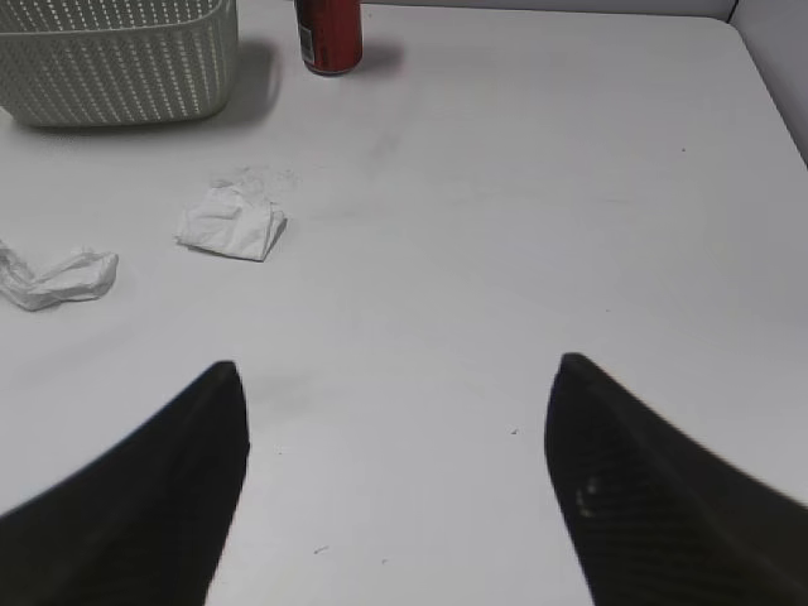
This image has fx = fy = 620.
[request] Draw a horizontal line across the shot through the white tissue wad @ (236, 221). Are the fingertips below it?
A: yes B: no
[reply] A
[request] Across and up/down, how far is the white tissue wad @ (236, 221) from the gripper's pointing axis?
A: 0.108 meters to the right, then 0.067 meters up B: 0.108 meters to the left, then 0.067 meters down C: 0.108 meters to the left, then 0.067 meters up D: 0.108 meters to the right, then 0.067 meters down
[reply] B
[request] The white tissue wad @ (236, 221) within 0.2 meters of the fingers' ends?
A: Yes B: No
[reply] B
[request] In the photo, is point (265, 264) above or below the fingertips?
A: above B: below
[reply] A
